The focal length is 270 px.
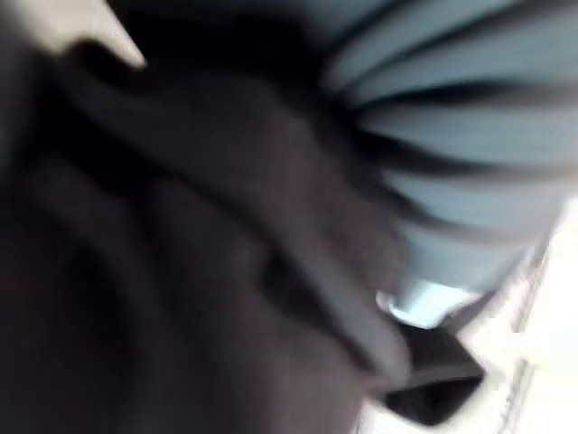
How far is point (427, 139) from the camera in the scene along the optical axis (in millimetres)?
65

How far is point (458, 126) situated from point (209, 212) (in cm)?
5.7

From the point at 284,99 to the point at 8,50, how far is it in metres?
0.066

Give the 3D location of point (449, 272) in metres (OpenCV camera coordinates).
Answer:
(0.053, 0.016, 0.096)

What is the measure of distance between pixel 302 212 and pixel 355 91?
1.30 inches

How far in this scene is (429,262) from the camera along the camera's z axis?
0.310ft

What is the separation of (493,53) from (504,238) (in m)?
0.053

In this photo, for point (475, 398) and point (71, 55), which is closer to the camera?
point (71, 55)

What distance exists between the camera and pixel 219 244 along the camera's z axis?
0.186 ft

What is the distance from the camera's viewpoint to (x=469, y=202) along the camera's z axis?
0.072 meters

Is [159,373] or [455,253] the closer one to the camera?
[159,373]

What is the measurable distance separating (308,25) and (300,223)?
44 millimetres

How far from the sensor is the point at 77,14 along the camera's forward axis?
0.157 metres

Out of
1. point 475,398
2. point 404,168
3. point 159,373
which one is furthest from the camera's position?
point 475,398

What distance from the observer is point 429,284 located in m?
0.103

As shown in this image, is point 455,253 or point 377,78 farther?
point 455,253

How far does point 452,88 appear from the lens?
5.8 centimetres

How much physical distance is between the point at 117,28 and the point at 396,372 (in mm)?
220

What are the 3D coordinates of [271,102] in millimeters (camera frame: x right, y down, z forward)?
(-6, -29, 64)

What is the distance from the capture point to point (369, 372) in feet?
0.294

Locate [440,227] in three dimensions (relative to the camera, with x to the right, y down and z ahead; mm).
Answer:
(43, 1, 82)

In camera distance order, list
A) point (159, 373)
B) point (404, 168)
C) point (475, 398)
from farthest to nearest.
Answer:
1. point (475, 398)
2. point (404, 168)
3. point (159, 373)

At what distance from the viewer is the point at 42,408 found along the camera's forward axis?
4.1 cm
